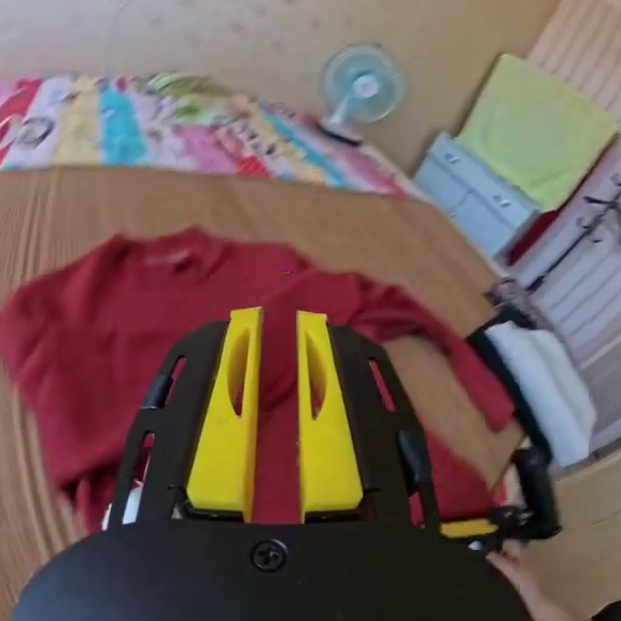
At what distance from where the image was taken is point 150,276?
38.3 cm

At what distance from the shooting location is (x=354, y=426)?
0.078m

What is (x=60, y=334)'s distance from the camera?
255mm

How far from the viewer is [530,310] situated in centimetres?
84.0

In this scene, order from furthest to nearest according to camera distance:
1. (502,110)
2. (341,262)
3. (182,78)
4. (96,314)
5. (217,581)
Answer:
(502,110), (182,78), (341,262), (96,314), (217,581)

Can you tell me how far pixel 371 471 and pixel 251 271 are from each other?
1.452 ft

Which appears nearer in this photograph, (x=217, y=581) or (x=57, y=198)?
(x=217, y=581)

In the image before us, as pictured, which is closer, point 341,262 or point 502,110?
point 341,262

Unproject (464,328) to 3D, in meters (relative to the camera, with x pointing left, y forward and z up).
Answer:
(-0.379, 0.699, -0.043)

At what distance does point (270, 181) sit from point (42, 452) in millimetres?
764

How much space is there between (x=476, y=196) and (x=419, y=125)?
0.659 m

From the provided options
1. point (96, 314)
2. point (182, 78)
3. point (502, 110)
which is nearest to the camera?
point (96, 314)

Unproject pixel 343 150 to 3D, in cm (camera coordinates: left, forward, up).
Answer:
(-16.3, 128.2, 72.9)

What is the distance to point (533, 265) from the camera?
83.88 inches

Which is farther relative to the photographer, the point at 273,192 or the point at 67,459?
the point at 273,192

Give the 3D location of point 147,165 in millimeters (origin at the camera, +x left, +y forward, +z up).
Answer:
(361, 581, 333)

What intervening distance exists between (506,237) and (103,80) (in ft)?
8.029

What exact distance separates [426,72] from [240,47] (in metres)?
1.255

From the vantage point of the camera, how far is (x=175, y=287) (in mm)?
393

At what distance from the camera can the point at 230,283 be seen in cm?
44.7

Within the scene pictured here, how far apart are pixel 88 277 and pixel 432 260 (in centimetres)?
84.8

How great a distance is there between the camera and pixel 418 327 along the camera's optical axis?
57.8 cm

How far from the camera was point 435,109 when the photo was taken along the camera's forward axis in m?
1.866
